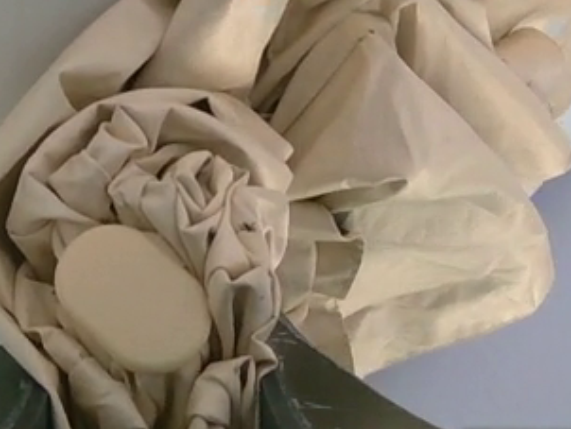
The point at column 21, row 0 and the point at column 541, row 161: which one is nearer to the camera?
=> The point at column 21, row 0.
From where this photo was taken, how far away is the point at column 55, row 150?
=> 110 mm.
Could you work out the distance between the point at column 541, row 161 and the point at column 21, row 0?
=> 148 mm.
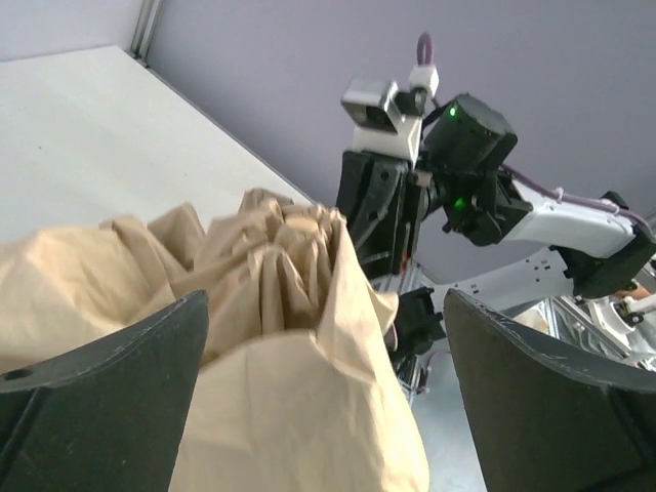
The point at column 383, row 63 and the point at column 350, row 190: which one is nearer to the camera?
=> The point at column 350, row 190.
From where this photo was taken, how far away is the point at column 382, row 268?
=> 339 mm.
Could you work out the distance between the point at column 382, row 268 and the point at column 163, row 208?
=> 438 mm.
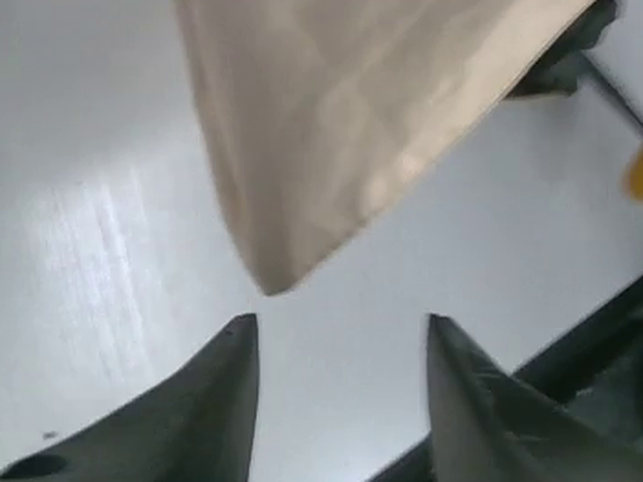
The point at column 107, row 303 and the point at column 65, row 479: which one is nearer to the camera?
=> The point at column 65, row 479.
From where this photo was taken, how far away is the point at column 96, row 2?
=> 206 mm.
Could you work out the distance between the point at column 107, row 303 and the point at column 65, row 479?
=> 152 mm.
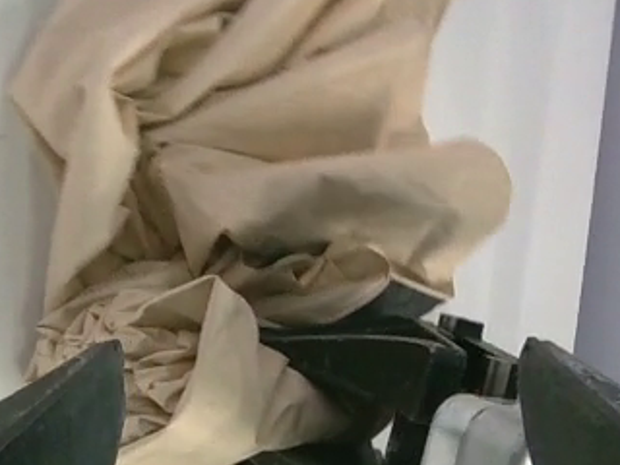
The point at column 248, row 66 and the point at column 479, row 45: which one is nearer to the camera?
=> The point at column 248, row 66.
From where this photo was taken, how far away is the point at column 61, row 223?
=> 231 mm.
Could you work out the distance between the point at column 307, row 291 and the point at column 61, row 223?
=> 79 mm.
